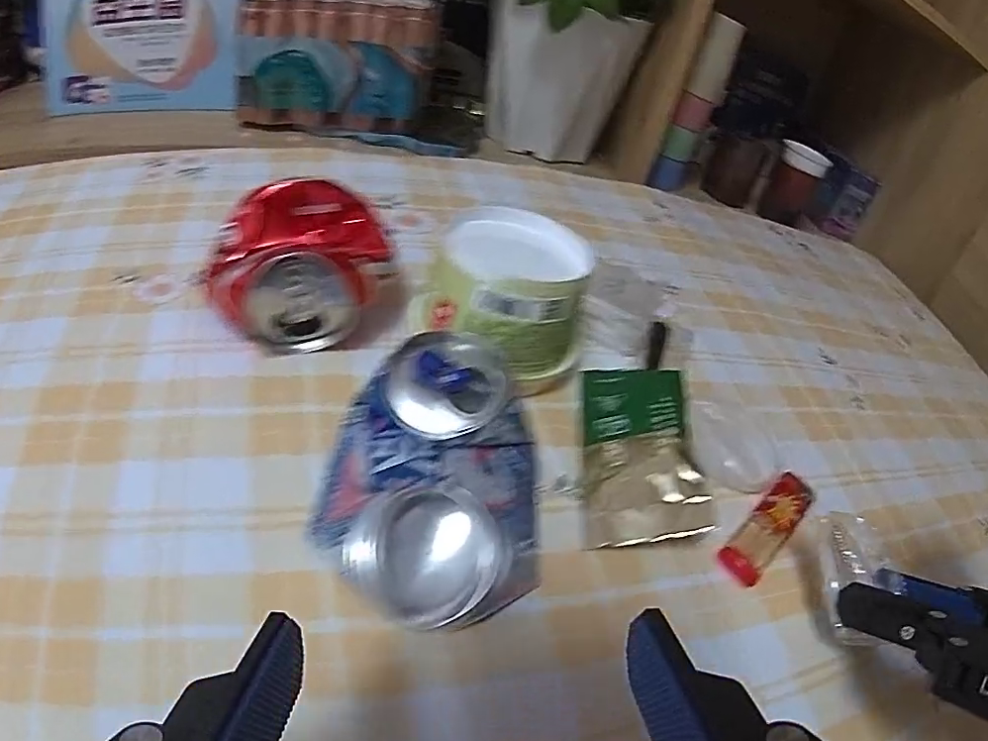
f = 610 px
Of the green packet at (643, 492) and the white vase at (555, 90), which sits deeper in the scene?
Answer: The white vase
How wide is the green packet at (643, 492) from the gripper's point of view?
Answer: 1.9 inches
